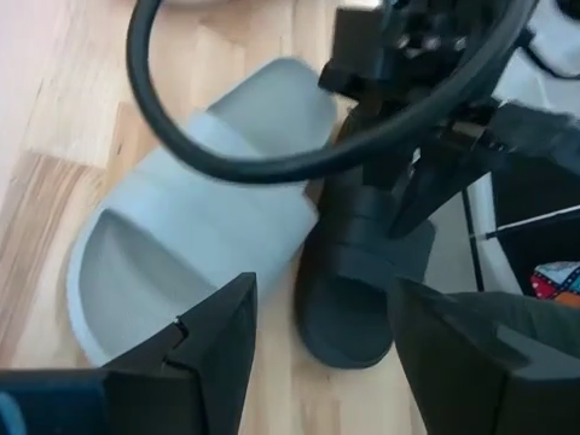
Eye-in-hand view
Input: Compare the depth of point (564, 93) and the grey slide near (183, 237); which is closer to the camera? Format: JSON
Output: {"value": "grey slide near (183, 237)"}
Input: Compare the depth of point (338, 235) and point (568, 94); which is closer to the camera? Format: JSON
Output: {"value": "point (338, 235)"}
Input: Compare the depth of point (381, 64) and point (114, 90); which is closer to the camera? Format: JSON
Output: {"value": "point (381, 64)"}
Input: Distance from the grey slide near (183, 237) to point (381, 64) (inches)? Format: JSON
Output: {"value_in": 5.1}
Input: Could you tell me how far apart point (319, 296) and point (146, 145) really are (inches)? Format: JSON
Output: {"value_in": 5.9}
